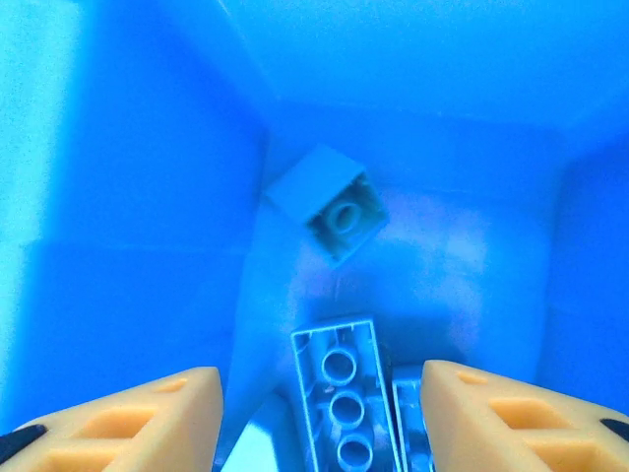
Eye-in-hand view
Query: What's the camera's distance to the upturned light blue brick at (340, 398)? (in centimeters) Tell me briefly.
Result: Approximately 14.6 cm.
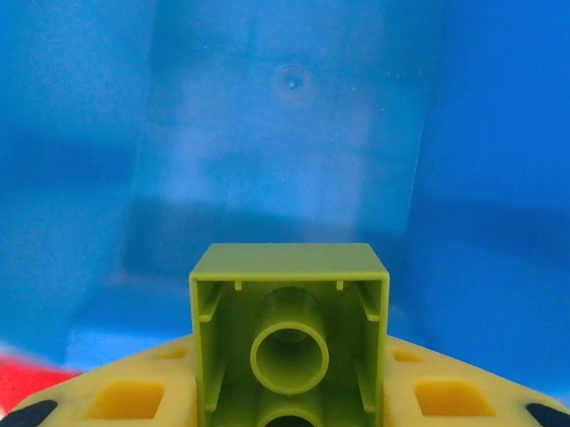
Query: What's the camera's distance to the blue bin at (288, 133)? (in centimeters) Tell me briefly.
Result: Approximately 18.9 cm.
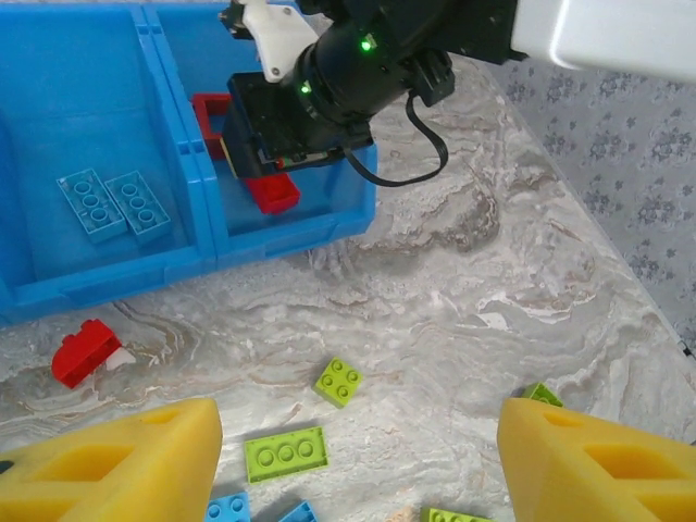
Query: What's the camera's distance to the square green brick at (338, 381)? (in centimeters) Tell me briefly.
Result: Approximately 36.7 cm.
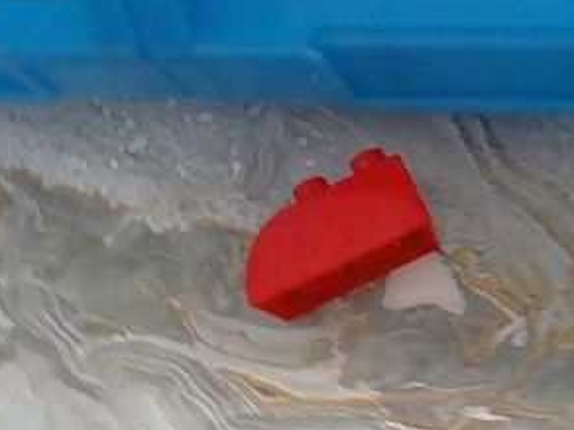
Query: What's the camera's distance to pixel (46, 293)? (in centimeters) Tell me briefly.
Result: Approximately 23.4 cm.
